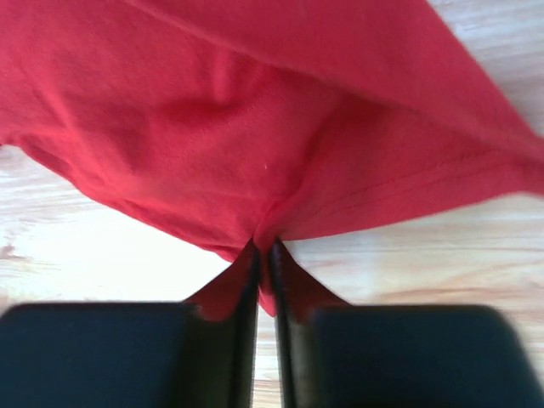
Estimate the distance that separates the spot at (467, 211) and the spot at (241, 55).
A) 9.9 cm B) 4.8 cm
A
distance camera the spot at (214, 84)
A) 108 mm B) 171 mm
A
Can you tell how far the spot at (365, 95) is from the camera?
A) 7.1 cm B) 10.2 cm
B
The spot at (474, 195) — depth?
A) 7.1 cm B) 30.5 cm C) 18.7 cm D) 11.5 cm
D
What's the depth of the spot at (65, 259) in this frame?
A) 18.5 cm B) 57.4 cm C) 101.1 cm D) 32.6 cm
A
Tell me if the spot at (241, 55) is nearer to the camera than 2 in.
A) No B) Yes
A
